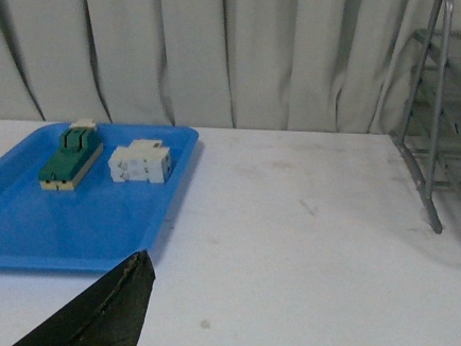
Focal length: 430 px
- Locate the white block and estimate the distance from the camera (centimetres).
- 140,163, 59 centimetres
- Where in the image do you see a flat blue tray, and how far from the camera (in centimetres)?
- 4,225, 52 centimetres
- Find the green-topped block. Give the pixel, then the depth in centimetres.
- 71,159, 59 centimetres
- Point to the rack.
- 439,118
